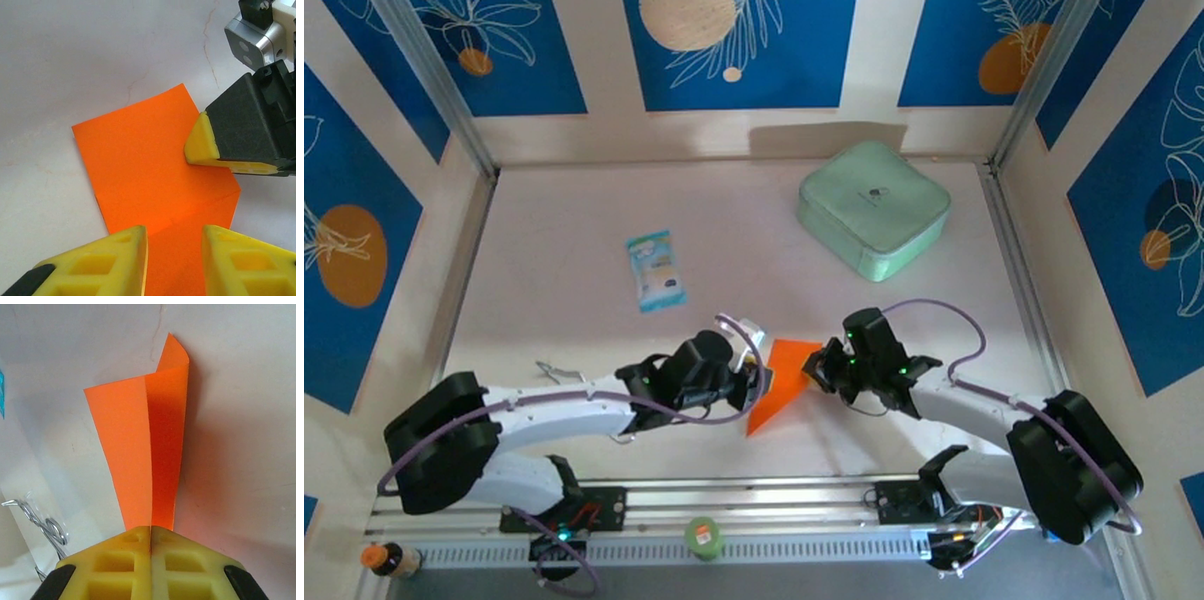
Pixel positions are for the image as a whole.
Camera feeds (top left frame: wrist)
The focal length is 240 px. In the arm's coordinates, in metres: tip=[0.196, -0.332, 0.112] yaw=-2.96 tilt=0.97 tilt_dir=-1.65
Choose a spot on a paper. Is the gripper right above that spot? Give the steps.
Paper: pixel (145, 160)
Spot straight below the gripper: (126, 253)
Gap right in the picture ≈ 0.005 m
Gap up in the picture ≈ 0.065 m
Picture right, in the arm's axes = (cos(yaw), sin(yaw)) = (cos(-2.96), sin(-2.96)) = (-0.984, -0.181)
Picture up, in the arm's axes = (-sin(yaw), cos(yaw)) = (0.181, -0.984)
Move = gap right · picture right + gap up · picture up = 0.005 · (-0.984, -0.181) + 0.065 · (0.181, -0.984) = (0.007, -0.065) m
New position = tip + move = (0.196, -0.332) + (0.007, -0.065) = (0.203, -0.397) m
Distance to move = √(0.007² + (-0.065)²) = 0.065 m
Lined up (within 0.02 m)? 0.065 ≥ 0.02, so no
